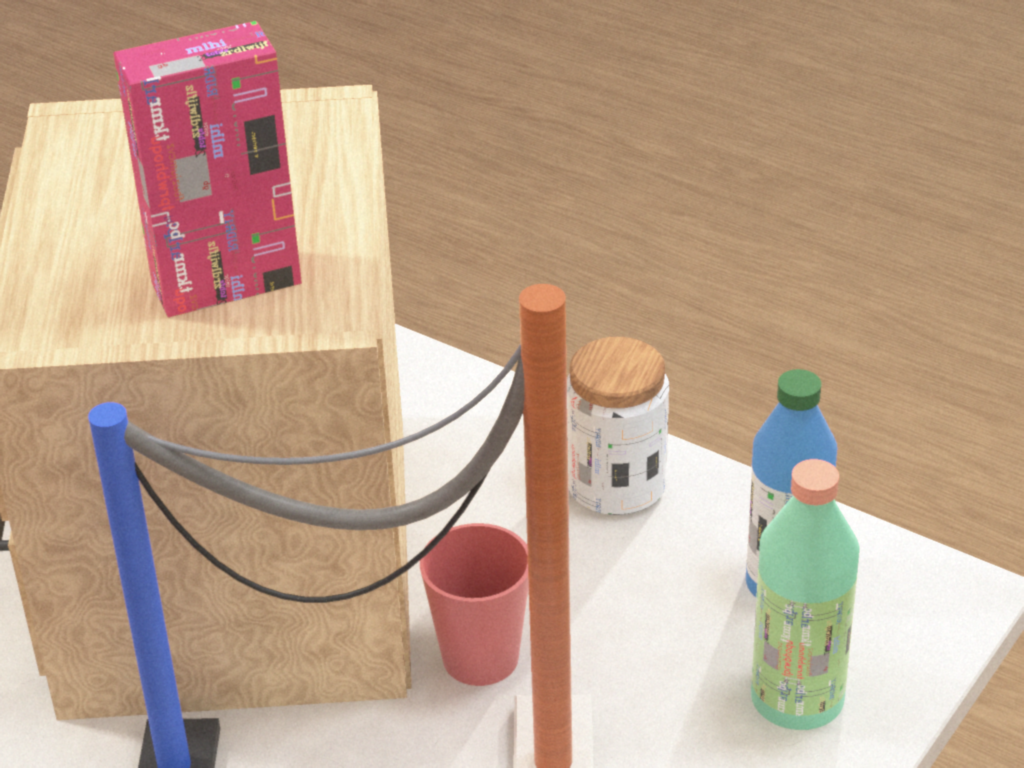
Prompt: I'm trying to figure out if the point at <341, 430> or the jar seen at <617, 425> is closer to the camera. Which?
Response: the point at <341, 430>

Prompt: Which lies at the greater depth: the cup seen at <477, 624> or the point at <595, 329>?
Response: the point at <595, 329>

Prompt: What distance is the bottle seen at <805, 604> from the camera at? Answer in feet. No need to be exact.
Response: ~5 feet

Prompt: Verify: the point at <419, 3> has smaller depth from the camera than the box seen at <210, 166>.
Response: no

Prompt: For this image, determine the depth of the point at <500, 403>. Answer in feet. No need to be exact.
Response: ~6 feet

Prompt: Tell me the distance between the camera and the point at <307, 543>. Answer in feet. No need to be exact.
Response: ~5 feet

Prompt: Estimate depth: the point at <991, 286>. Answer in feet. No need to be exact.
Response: ~9 feet

